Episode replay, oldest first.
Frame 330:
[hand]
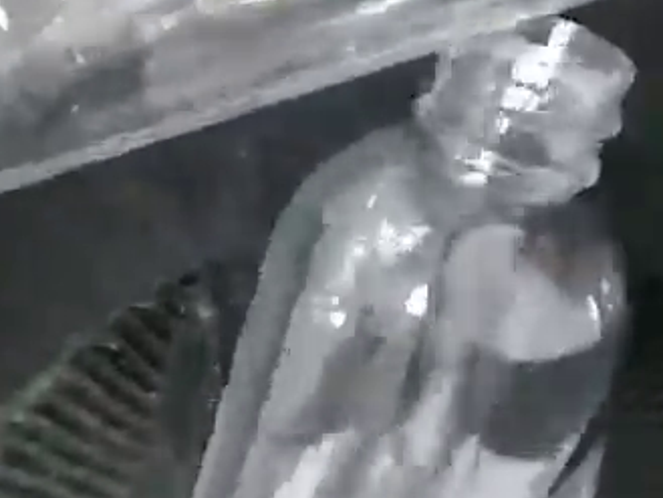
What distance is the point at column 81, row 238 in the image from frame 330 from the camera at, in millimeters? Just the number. 131
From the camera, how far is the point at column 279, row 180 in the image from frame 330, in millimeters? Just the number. 125
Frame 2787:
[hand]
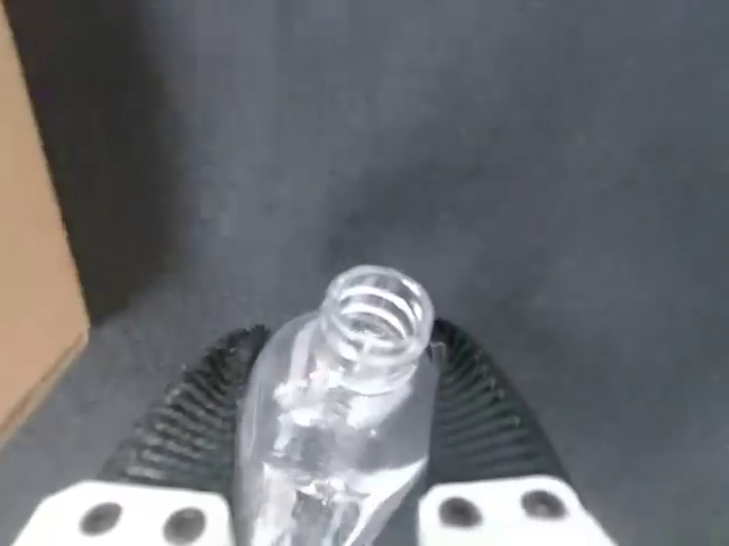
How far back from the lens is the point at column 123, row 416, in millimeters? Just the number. 168
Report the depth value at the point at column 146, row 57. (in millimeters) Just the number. 120
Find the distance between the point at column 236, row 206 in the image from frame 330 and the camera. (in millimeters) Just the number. 127
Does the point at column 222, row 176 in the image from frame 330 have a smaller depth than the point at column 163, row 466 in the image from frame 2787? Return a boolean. false
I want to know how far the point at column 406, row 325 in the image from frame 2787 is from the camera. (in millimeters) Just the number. 116
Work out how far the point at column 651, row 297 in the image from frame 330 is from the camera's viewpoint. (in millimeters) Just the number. 122
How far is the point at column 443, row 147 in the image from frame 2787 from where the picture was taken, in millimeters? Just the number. 126
